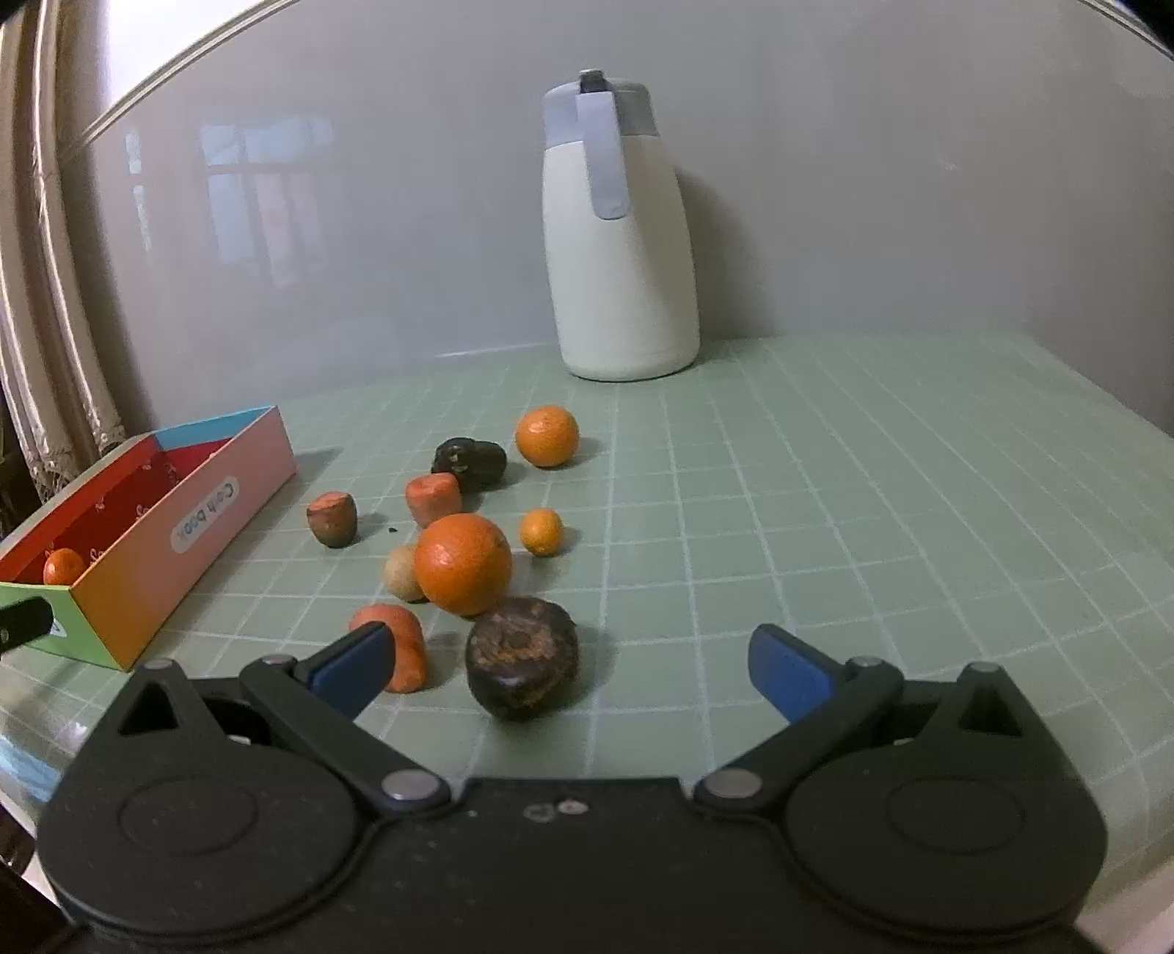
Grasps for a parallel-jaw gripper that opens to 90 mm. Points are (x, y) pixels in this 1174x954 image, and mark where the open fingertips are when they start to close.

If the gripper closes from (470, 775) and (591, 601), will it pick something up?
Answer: Yes

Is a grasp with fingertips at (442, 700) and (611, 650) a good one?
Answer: Yes

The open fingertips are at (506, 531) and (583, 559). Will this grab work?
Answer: Yes

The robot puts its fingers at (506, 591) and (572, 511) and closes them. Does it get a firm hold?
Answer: No

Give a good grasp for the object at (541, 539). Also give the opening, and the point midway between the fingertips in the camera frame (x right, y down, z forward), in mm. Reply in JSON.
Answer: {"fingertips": [[485, 539], [608, 547]], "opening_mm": 62, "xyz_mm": [-13, 20, 255]}

